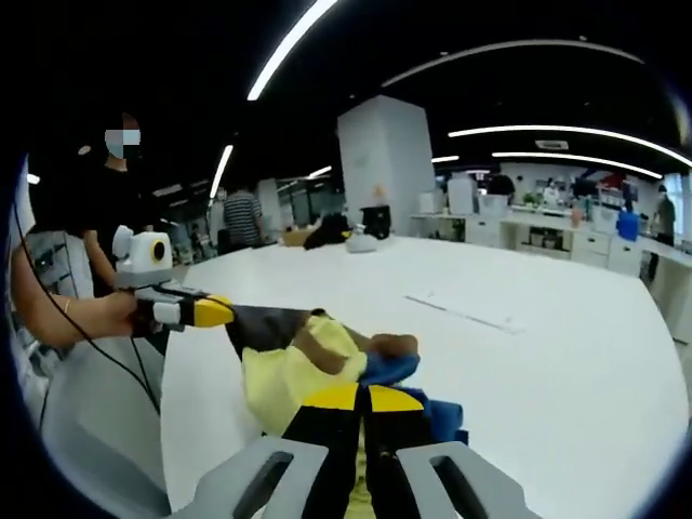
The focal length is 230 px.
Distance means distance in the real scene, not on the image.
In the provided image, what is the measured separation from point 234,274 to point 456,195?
91.76 inches

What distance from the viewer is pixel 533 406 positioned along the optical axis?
7.61 inches

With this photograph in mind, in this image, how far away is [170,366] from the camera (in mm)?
335

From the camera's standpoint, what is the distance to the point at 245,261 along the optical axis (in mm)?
1238

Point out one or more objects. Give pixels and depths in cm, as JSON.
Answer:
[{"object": "faint marking", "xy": [466, 316], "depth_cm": 43.2}]

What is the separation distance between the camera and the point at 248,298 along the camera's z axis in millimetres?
654

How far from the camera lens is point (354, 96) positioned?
287.7 centimetres

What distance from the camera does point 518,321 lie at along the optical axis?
1.228 feet

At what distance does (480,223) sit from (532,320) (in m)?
2.118

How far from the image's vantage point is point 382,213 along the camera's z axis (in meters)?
2.819

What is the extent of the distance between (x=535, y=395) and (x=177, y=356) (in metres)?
0.655

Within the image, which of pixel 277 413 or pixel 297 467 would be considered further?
pixel 277 413

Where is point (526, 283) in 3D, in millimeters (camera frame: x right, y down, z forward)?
(479, 13, 528)

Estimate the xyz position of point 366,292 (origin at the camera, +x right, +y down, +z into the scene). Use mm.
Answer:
(22, 36, 614)

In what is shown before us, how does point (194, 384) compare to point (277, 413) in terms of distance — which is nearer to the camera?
point (277, 413)

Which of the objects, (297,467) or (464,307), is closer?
(297,467)

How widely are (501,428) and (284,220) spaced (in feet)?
19.593

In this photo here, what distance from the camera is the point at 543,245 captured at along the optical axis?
321.3 cm
